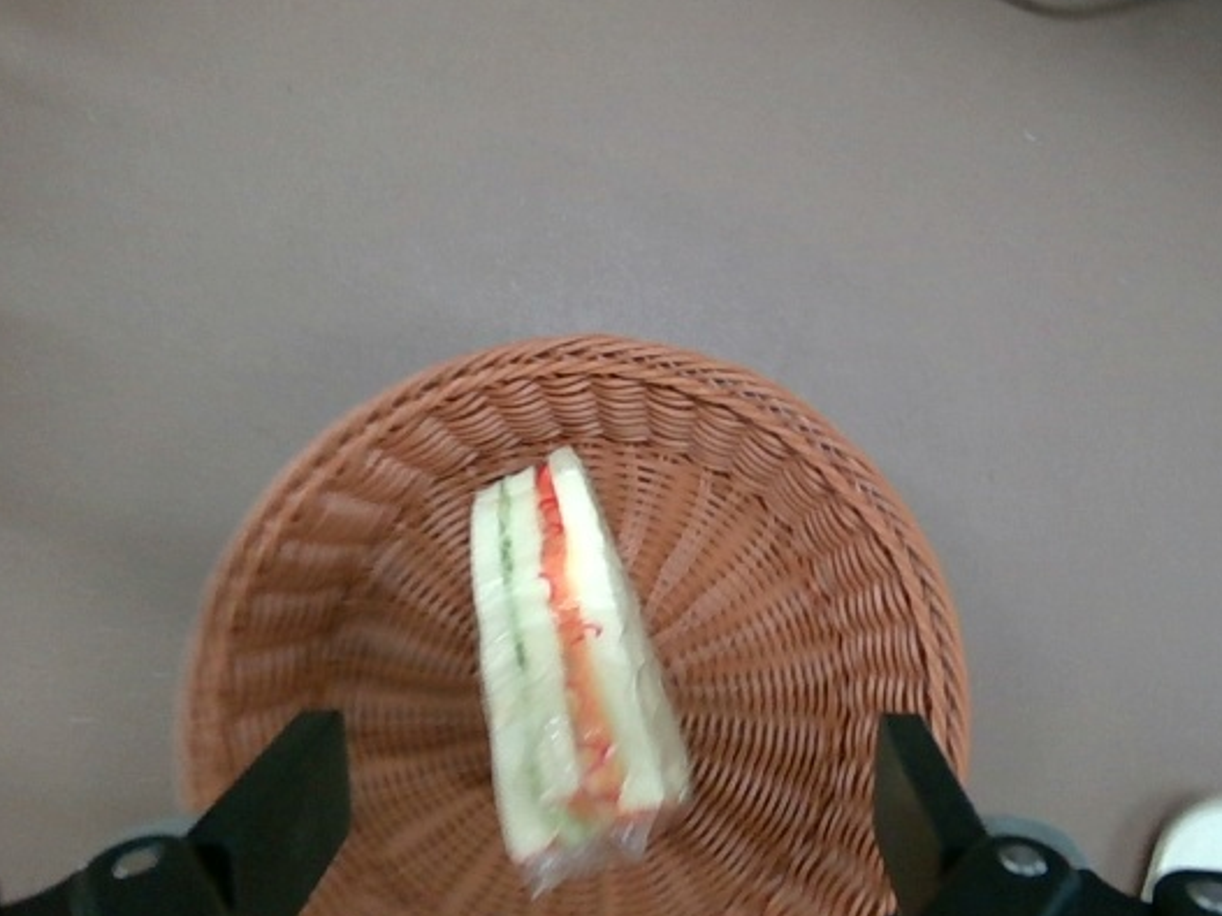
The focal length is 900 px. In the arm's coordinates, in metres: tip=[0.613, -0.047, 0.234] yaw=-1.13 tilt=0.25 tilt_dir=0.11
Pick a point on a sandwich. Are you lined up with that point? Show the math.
Sandwich: pixel (569, 664)
Where the gripper would land: (614, 626)
Gap right in the image ≈ -0.015 m
Gap up in the image ≈ -0.011 m
Image right, in the arm's axes = (cos(yaw), sin(yaw)) = (cos(-1.13), sin(-1.13)) = (0.427, -0.904)
Image up, in the arm's axes = (-sin(yaw), cos(yaw)) = (0.904, 0.427)
Move = gap right × image right + gap up × image up = -0.015 × (0.427, -0.904) + (-0.011) × (0.904, 0.427) = (-0.016, 0.009) m
Goal = tip + move = (0.613, -0.047) + (-0.016, 0.009) = (0.597, -0.038) m
Length of the move = √((-0.016)² + 0.009²) = 0.018 m
Lined up (within 0.02 m)? 0.018 < 0.02, so yes
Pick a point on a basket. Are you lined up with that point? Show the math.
Basket: pixel (819, 546)
Where the gripper would land: (614, 626)
Gap right in the image ≈ 0.085 m
Gap up in the image ≈ 0.022 m
Image right, in the arm's axes = (cos(yaw), sin(yaw)) = (cos(-1.13), sin(-1.13)) = (0.427, -0.904)
Image up, in the arm's axes = (-sin(yaw), cos(yaw)) = (0.904, 0.427)
Move = gap right × image right + gap up × image up = 0.085 × (0.427, -0.904) + 0.022 × (0.904, 0.427) = (0.056, -0.067) m
Goal = tip + move = (0.613, -0.047) + (0.056, -0.067) = (0.669, -0.114) m
Length of the move = √(0.056² + (-0.067)²) = 0.087 m
Lined up (within 0.02 m)? 0.087 ≥ 0.02, so no
